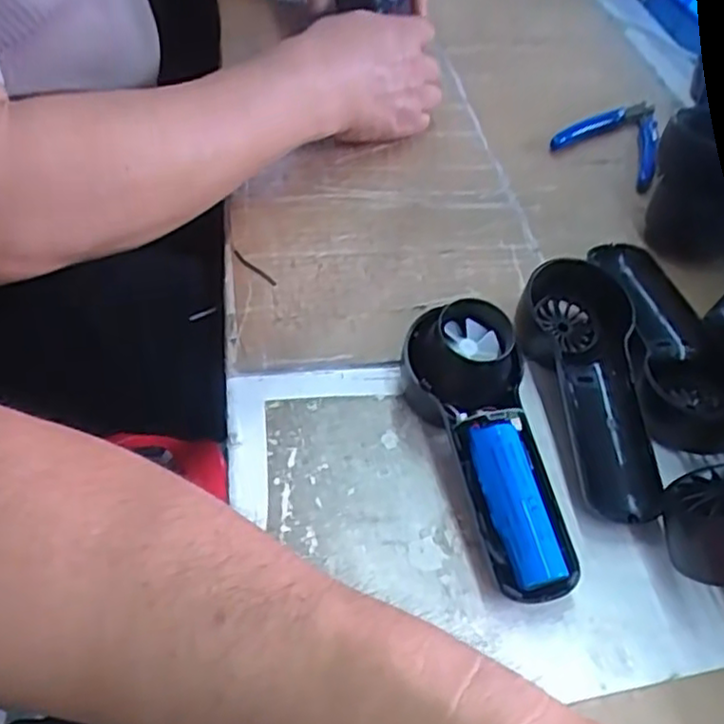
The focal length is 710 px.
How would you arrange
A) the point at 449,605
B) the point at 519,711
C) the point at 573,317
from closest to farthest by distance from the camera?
the point at 519,711, the point at 449,605, the point at 573,317

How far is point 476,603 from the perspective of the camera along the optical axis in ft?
1.031

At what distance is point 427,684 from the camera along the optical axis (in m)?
0.224

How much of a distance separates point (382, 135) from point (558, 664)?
36.0cm

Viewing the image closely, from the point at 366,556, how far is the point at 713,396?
0.722ft

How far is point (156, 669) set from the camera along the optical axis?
231 millimetres

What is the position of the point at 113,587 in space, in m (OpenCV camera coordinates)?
(-0.081, 0.074, 0.232)

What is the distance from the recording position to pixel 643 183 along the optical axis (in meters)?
0.513

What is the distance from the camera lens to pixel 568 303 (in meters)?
0.419

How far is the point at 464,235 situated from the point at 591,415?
159mm

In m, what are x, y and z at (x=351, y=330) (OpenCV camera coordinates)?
(-0.006, -0.018, 0.407)

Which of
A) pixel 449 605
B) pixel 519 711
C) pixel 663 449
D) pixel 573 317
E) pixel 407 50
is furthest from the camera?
pixel 407 50

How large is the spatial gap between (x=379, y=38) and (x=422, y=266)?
0.167 metres

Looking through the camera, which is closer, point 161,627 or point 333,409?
point 161,627

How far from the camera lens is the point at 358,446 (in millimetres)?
360

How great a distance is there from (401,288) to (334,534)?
16.6 centimetres

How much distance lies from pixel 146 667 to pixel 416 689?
8.8 centimetres

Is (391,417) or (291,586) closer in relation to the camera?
(291,586)

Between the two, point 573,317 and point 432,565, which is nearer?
point 432,565

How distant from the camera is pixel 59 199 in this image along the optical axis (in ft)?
1.199

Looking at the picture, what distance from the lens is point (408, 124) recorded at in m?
0.504

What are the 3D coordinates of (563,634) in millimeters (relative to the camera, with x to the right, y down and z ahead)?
(88, 118, 308)

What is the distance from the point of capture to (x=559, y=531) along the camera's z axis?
0.318 meters
